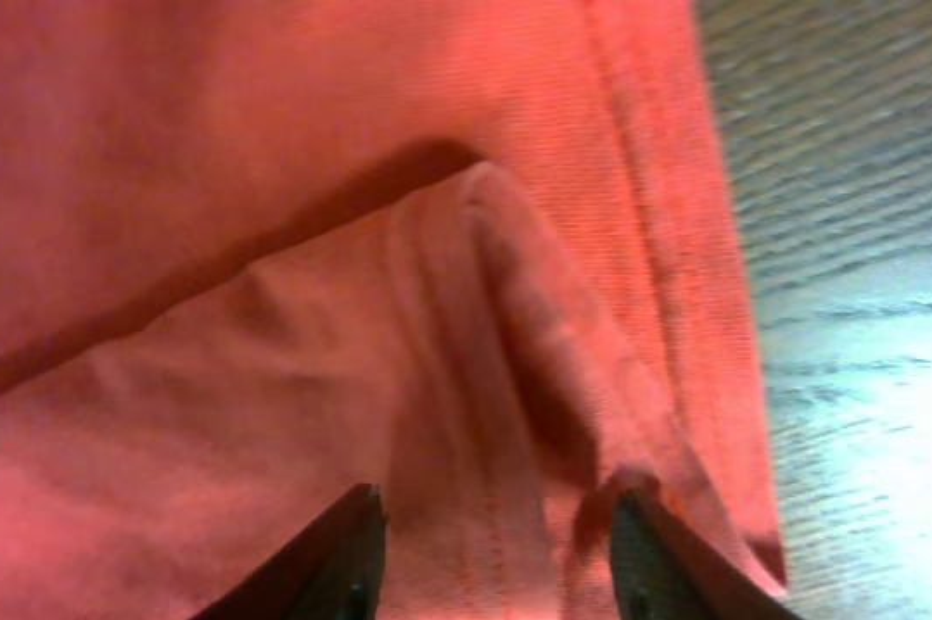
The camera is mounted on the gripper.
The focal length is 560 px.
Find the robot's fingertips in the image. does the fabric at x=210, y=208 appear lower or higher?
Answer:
Higher
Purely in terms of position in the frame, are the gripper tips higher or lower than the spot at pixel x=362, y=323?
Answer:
Lower
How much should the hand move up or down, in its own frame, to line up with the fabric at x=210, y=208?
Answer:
Up by 2 inches
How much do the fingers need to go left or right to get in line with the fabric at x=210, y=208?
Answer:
Left by 2 inches
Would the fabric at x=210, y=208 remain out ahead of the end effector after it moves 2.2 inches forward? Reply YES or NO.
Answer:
NO
